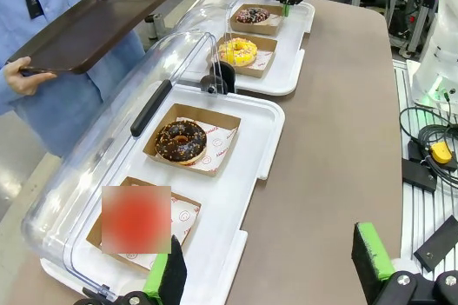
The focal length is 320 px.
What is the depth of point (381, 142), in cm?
58.7
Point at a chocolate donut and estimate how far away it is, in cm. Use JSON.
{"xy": [181, 144], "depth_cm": 54.0}
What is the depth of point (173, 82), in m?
0.41
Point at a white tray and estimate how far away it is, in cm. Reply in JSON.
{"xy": [214, 245], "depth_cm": 45.2}
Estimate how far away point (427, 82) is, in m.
0.86
